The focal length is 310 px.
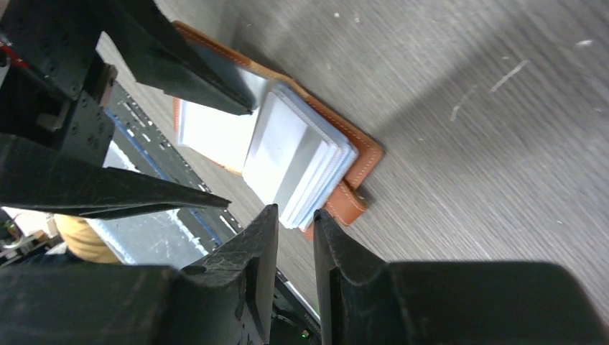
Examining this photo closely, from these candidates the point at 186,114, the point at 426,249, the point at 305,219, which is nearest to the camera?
the point at 426,249

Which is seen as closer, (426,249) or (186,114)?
(426,249)

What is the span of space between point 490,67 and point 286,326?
12.00 inches

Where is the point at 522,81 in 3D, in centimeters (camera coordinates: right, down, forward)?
(9.3, -4.0, 12.9)

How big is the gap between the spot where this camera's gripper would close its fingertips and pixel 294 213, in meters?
0.078

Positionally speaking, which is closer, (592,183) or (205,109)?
(592,183)

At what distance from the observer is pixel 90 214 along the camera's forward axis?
0.162 m

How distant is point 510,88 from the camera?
0.132 m

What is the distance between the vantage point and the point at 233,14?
0.197 meters

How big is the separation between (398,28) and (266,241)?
117 millimetres

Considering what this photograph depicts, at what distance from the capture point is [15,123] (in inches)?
5.12

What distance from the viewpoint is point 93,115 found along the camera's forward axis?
0.165m

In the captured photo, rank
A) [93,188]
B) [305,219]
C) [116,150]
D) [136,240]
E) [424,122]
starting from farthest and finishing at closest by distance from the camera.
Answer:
1. [136,240]
2. [116,150]
3. [305,219]
4. [424,122]
5. [93,188]

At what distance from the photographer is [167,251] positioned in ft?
1.645

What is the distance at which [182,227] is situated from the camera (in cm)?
41.3

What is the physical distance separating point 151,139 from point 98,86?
0.170 meters

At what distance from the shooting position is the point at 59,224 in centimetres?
81.6

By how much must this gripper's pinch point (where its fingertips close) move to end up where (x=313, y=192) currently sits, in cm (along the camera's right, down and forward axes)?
(1.1, -0.7, 5.9)

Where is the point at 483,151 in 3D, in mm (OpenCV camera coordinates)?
(90, -12, 152)

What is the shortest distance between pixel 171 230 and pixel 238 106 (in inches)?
12.16

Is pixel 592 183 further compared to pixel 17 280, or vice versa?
pixel 592 183

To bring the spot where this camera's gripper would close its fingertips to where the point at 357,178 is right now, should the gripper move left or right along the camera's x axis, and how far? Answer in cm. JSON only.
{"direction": "right", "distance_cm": 3.9}

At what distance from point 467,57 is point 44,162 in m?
0.173

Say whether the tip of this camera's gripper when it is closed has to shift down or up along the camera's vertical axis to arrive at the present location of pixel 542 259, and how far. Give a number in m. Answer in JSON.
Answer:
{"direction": "down", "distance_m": 0.026}

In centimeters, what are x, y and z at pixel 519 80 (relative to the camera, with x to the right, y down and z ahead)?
(9.2, -4.0, 12.9)

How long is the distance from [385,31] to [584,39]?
7.6cm

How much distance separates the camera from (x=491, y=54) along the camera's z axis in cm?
13.0
